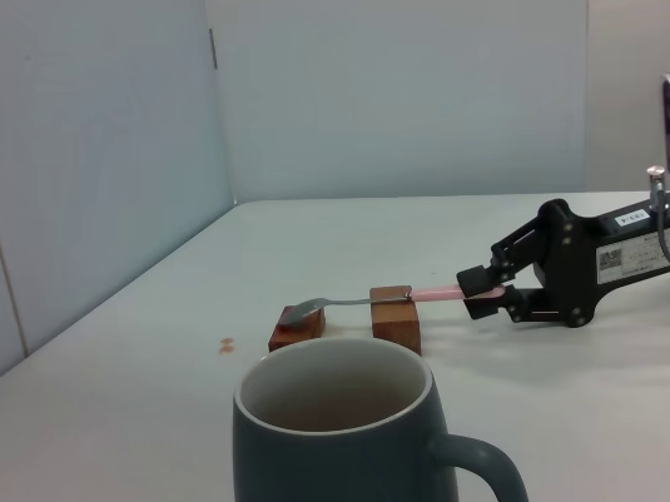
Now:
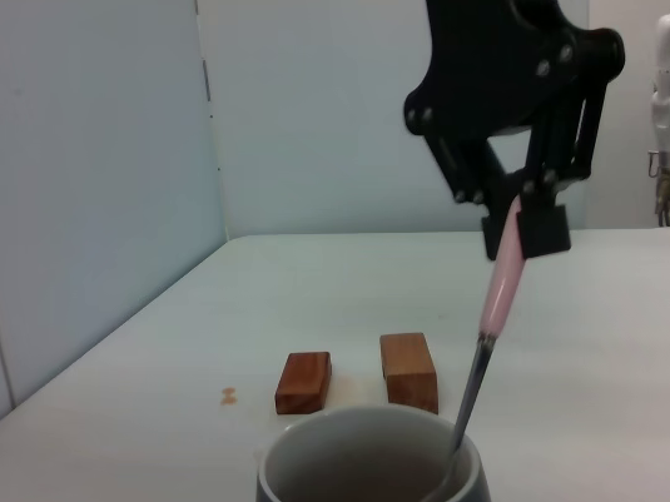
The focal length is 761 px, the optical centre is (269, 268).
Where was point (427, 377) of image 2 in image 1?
[411, 324]
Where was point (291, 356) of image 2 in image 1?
[286, 308]
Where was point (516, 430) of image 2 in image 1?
[493, 372]
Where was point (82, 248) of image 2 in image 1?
[89, 209]
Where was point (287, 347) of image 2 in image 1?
[283, 302]
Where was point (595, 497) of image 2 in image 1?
[561, 430]
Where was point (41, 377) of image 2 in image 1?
[52, 329]
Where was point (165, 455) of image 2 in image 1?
[165, 396]
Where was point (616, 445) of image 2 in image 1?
[586, 384]
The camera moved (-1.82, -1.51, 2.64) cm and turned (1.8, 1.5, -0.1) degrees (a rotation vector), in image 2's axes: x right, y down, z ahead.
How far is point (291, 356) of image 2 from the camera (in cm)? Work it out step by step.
Match in image 1: (286, 308)
Lens distortion: small
With the camera's turn undone = (286, 308) rotated by (-1.8, -1.5, 0.1) degrees = (266, 332)
Disparity in x = 266 - 291 = -25 px
Pixels from centre = 266 - 269 = -3 px
Depth = (focal length * move right - pixels from centre * move ahead) / disparity = (761 * (-1.82) - (-3) * 2.64) / (-25) = (-1385.02 - (-7.92)) / (-25) = -1377.1 / (-25) = 55.1 cm
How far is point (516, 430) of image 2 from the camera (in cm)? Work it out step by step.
Match in image 1: (493, 372)
Lens distortion: small
With the camera's turn undone = (493, 372) rotated by (-1.8, -1.5, 0.1) degrees = (472, 396)
Disparity in x = 472 - 516 = -44 px
Pixels from centre = 472 - 269 = 203 px
Depth = (focal length * move right - pixels from centre * move ahead) / disparity = (761 * (-1.82) - 203 * 2.64) / (-44) = (-1385.02 - 535.92) / (-44) = -1920.94 / (-44) = 43.7 cm
